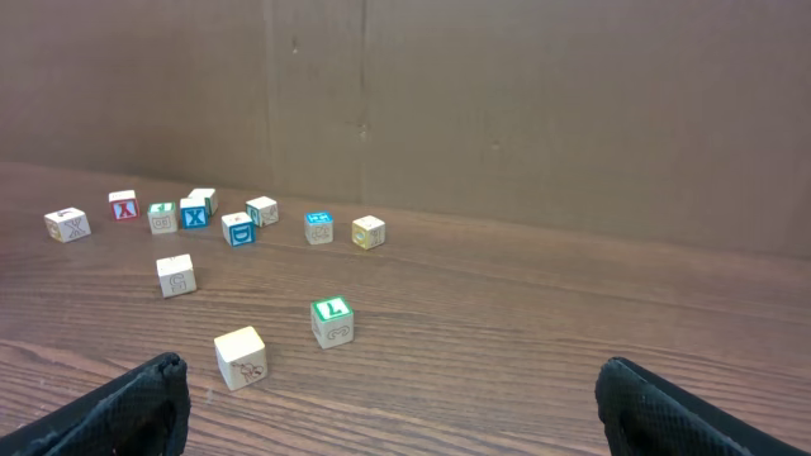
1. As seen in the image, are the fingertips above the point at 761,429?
yes
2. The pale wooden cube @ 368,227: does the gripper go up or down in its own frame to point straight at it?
down
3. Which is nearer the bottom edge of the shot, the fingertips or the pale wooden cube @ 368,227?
the fingertips
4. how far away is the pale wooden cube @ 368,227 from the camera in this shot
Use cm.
50.8 cm
